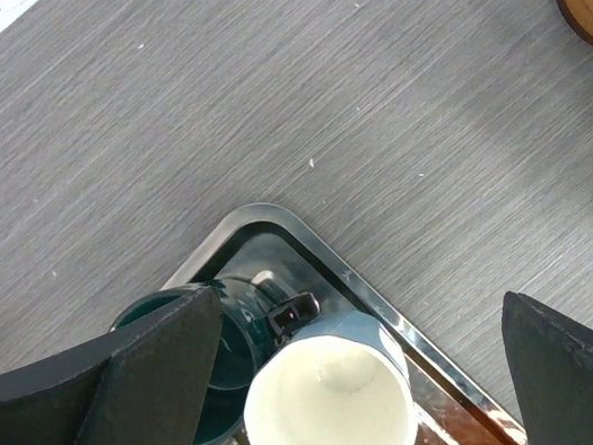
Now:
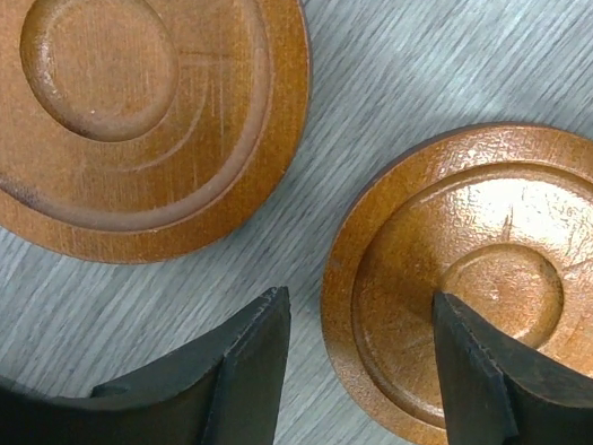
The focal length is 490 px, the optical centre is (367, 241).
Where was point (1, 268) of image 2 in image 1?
[375, 211]
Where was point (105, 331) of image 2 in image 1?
[408, 252]
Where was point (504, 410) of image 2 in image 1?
on the gripper
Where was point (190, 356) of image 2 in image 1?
on the gripper
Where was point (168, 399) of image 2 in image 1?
on the gripper
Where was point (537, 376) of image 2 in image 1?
on the gripper
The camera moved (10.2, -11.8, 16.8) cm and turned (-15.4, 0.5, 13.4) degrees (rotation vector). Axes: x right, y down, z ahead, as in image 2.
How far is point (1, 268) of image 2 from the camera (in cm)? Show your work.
In image 1: (375, 211)
Lens distortion: small
Without the rotation = (375, 211) rotated by (15.4, -0.5, -13.4) degrees = (348, 74)
Parallax in x = 348 − 1 = 347 px
Pixels from centre = 348 − 367 = -19 px
Depth = (focal length × move right − pixels from centre × move ahead) / parallax = (490 × 10.2 − (-19) × 16.8) / 347 = (4998 − (-319.2)) / 347 = 5317.2 / 347 = 15.3 cm
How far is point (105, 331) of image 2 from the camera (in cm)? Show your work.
In image 1: (408, 252)
Lens distortion: small
Without the rotation = (408, 252) rotated by (15.4, -0.5, -13.4) degrees = (391, 109)
Parallax in x = 391 − 105 = 286 px
Pixels from centre = 391 − 367 = 24 px
Depth = (focal length × move right − pixels from centre × move ahead) / parallax = (490 × 10.2 − 24 × 16.8) / 286 = (4998 − 403.2) / 286 = 4594.8 / 286 = 16.1 cm
